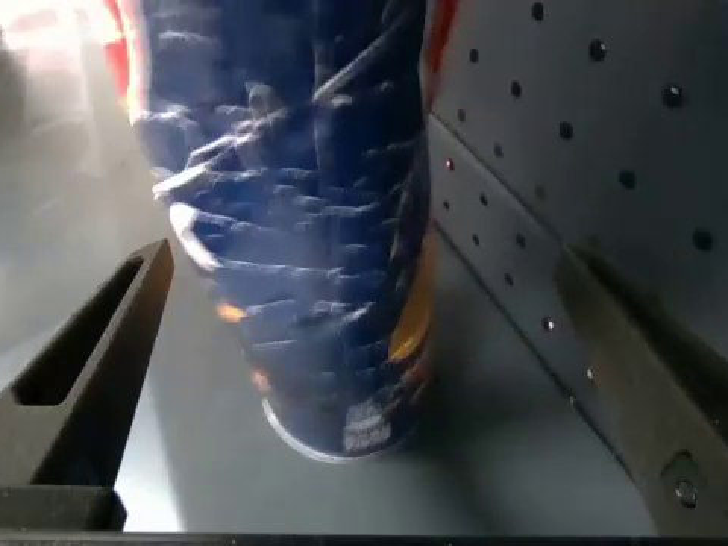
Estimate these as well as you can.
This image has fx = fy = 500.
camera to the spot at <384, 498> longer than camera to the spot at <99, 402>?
Yes
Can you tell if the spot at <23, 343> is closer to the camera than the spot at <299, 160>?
No
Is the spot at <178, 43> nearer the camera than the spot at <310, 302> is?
Yes
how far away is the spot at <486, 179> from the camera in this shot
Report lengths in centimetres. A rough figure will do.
19 cm
